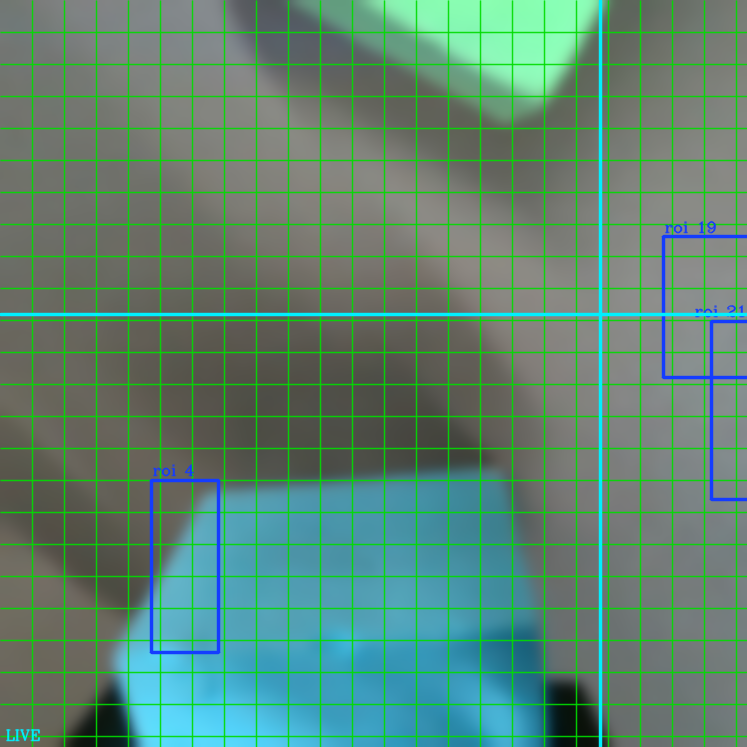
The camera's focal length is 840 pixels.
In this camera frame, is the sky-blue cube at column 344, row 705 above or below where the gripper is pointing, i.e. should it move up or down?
up
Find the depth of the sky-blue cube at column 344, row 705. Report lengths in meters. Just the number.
0.119
